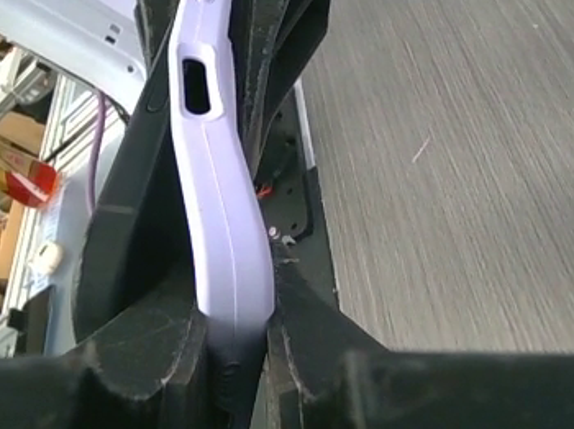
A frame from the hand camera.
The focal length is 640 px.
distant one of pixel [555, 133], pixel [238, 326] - pixel [555, 133]
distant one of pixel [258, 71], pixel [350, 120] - pixel [350, 120]
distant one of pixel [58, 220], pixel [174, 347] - pixel [58, 220]
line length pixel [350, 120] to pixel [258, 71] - 428 millimeters
